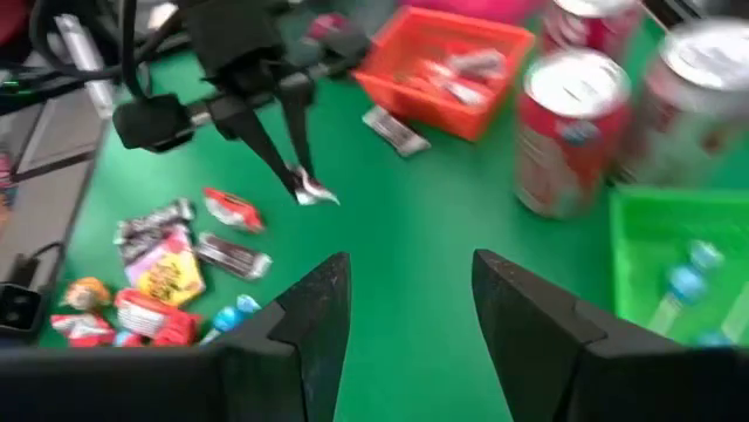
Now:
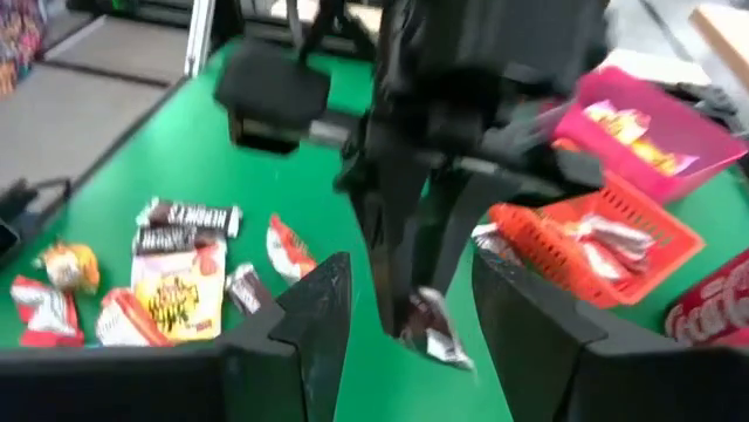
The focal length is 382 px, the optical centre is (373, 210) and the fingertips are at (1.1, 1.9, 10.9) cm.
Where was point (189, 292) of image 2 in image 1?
[170, 269]
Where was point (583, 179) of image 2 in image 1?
[349, 52]
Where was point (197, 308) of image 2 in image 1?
[181, 277]
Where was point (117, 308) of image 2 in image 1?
[127, 304]
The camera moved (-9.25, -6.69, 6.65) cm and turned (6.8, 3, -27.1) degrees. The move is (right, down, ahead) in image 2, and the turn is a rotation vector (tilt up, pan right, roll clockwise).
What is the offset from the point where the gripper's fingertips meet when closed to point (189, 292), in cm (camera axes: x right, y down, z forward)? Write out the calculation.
Same point in image 1: (170, 269)
Lens distortion: small
Corrected for the turn = (170, 269) rotated by (-6.8, -3, 27.1) degrees = (126, 208)
Shift in y = 208 - 292 = -84 px
Pixels from centre = 208 - 210 = -2 px
Depth = (focal length × move down - pixels from centre × move ahead) / shift = (382 × (-6.69) - (-2) × 6.65) / (-84) = (-2555.58 - (-13.3)) / (-84) = -2542.28 / (-84) = 30.3 cm
Right of the camera ≈ -14.8 cm
Down from the camera ≈ 6.5 cm
From the fingertips = (right, down, depth) - fingertips = (-14.8, 6.5, 30.3) - (1.1, 1.9, 10.9) = (-15.9, 4.6, 19.4) cm
If I closed now, would that point be between the fingertips? no
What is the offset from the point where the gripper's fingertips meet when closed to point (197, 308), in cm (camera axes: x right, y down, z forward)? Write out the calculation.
Same point in image 1: (181, 277)
Lens distortion: small
Corrected for the turn = (181, 277) rotated by (-6.8, -3, 27.1) degrees = (132, 221)
Shift in y = 221 - 308 = -87 px
Pixels from centre = 221 - 210 = 11 px
Depth = (focal length × move down - pixels from centre × move ahead) / shift = (382 × (-6.69) - 11 × 6.65) / (-87) = (-2555.58 - 73.15) / (-87) = -2628.73 / (-87) = 30.2 cm
Right of the camera = (x - centre x) × depth / focal length = (197 - 373) × 30.2 / 382 = -13.9 cm
Down from the camera = (y - centre y) × depth / focal length = (308 - 210) × 30.2 / 382 = 7.7 cm
From the fingertips = (right, down, depth) - fingertips = (-13.9, 7.7, 30.2) - (1.1, 1.9, 10.9) = (-15.0, 5.8, 19.3) cm
If I closed now, would that point be between the fingertips? no
